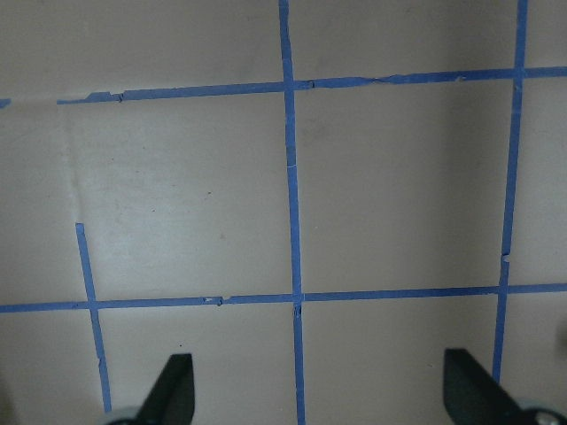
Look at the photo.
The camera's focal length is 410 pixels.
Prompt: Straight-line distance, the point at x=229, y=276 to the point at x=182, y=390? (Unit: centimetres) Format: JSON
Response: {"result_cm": 35.9}

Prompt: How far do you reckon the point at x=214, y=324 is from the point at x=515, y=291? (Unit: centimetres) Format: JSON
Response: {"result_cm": 36.1}

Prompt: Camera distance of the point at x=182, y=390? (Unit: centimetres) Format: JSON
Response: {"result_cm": 13.2}

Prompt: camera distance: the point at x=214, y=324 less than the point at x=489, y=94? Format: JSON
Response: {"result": false}

